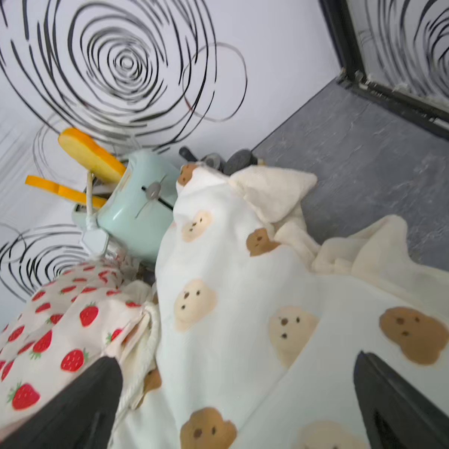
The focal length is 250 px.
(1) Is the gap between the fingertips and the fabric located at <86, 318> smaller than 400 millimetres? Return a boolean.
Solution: True
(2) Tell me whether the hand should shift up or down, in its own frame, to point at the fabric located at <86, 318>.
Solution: Down
